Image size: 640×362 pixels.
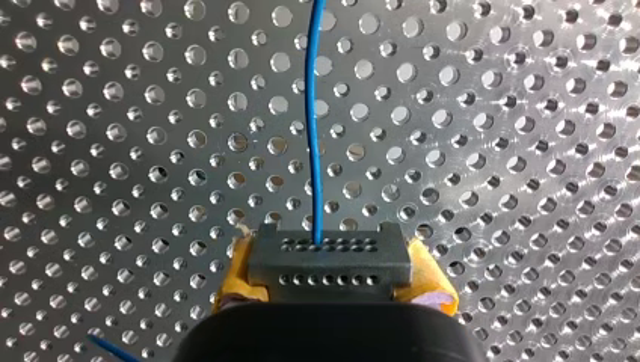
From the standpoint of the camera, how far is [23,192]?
0.781 feet

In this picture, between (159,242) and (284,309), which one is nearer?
(284,309)

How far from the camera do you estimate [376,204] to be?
0.777ft

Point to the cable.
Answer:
(313,113)

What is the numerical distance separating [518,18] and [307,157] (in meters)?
0.117

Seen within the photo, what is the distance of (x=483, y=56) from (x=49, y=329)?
279 millimetres

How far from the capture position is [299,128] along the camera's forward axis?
8.97 inches

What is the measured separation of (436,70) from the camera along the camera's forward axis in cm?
21.5

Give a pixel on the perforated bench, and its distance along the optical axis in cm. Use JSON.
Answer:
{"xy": [113, 113], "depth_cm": 22.4}

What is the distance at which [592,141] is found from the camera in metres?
0.225

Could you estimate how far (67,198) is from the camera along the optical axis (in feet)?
0.784

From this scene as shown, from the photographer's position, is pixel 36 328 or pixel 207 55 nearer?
pixel 207 55

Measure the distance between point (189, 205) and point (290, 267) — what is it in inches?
5.42

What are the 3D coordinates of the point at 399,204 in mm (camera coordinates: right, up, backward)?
(40, -6, -237)

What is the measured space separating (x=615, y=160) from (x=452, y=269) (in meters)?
0.098

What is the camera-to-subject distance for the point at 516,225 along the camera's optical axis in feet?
0.786

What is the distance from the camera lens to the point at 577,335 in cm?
26.0

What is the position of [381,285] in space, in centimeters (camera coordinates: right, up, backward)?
(1.5, -2.4, -11.6)

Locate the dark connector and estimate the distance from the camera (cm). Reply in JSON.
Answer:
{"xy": [331, 260], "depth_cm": 11.7}

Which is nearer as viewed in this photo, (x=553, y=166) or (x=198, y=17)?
(x=198, y=17)
